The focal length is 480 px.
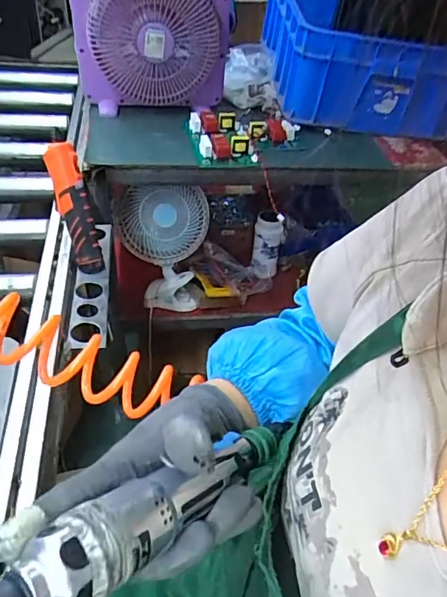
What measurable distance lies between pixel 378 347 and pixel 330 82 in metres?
0.925

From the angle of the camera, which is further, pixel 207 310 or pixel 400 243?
pixel 207 310

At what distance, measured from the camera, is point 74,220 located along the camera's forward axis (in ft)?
2.392

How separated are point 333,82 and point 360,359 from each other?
36.43 inches

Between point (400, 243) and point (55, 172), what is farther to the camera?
point (55, 172)

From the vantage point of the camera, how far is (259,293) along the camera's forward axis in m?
1.253

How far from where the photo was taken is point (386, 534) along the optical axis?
0.732 feet

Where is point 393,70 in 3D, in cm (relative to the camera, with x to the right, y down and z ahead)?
(35.8, -47.8, 102.2)

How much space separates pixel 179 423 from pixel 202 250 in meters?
0.974

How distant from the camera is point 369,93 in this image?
1.053 metres

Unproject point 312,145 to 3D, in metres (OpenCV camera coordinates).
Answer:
(0.194, -0.330, 1.053)

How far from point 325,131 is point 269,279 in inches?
15.10

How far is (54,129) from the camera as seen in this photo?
1130 millimetres

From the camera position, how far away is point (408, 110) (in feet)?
3.524

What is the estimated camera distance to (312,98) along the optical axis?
1.084 meters

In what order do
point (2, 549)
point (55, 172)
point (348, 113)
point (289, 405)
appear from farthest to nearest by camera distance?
point (348, 113), point (55, 172), point (289, 405), point (2, 549)

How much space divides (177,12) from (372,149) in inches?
19.78

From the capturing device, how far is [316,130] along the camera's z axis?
1.070 m

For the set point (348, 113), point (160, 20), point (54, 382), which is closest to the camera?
point (54, 382)

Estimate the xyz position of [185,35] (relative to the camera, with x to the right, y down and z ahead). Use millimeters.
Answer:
(-75, -517, 977)

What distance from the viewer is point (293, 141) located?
103.5 cm

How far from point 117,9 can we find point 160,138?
0.759 feet

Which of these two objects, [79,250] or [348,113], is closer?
[79,250]
